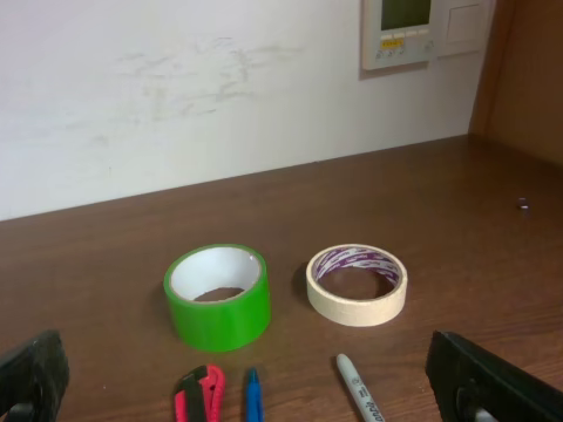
Need the farther of the surface at (391, 147) and the surface at (551, 233) from the camera.
the surface at (391, 147)
Need the farther of the surface at (306, 127) and the surface at (425, 331) from the camera.
the surface at (306, 127)
Need the farther of the surface at (21, 355) and the surface at (129, 101) from the camera.
the surface at (129, 101)
How far from the surface at (21, 355) is the surface at (129, 101)?
about 52.9cm
What distance is there between the surface at (551, 233) and the surface at (425, 331)?
about 22.1cm
The surface at (140, 130) is how far from the camera?
about 56.0cm
How far do you reckon the surface at (391, 147) is from the surface at (306, 127)?
about 17.0cm
